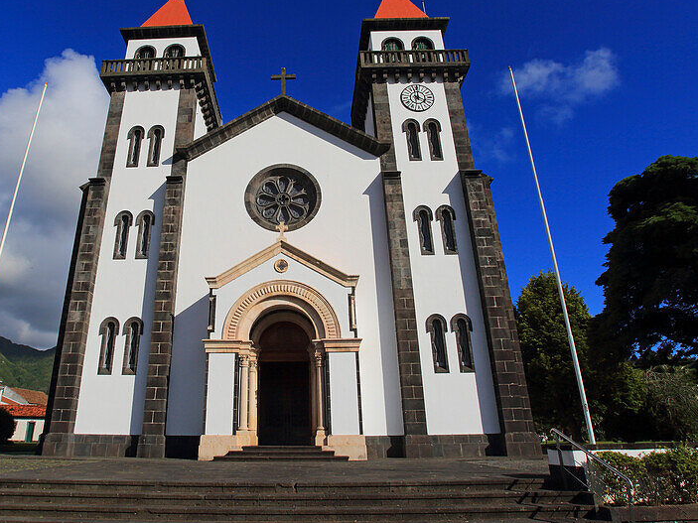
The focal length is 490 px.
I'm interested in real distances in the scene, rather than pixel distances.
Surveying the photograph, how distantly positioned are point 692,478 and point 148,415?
47.1ft

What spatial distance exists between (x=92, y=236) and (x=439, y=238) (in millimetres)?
13382

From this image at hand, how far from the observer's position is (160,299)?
17.4 m

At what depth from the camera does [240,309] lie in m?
16.6

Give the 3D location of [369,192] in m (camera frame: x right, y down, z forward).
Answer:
(0.74, -2.81, 19.71)

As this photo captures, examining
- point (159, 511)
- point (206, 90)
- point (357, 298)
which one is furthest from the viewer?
point (206, 90)

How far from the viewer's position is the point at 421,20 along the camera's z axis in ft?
75.2

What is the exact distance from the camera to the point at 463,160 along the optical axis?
2044 centimetres

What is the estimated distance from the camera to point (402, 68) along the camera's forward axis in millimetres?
21623

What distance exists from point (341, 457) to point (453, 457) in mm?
3755

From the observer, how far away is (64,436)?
1607 cm

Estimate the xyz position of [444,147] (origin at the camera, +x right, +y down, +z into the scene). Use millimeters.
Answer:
(3808, -4764, 20708)

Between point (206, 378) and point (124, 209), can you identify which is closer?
point (206, 378)

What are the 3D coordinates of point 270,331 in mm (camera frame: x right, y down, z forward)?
(-3049, 2620, 18711)

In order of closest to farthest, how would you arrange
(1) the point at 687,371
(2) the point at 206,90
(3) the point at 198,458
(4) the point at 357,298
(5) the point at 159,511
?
(5) the point at 159,511
(3) the point at 198,458
(4) the point at 357,298
(2) the point at 206,90
(1) the point at 687,371

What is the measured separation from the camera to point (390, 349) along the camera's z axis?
17.7m

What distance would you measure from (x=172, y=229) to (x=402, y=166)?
953cm

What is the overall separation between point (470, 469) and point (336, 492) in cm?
478

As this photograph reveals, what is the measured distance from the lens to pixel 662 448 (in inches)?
379

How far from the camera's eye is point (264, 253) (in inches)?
675

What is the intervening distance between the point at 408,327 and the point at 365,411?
3134 millimetres

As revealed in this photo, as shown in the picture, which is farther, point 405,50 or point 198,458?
point 405,50

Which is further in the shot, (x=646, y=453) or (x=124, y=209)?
(x=124, y=209)
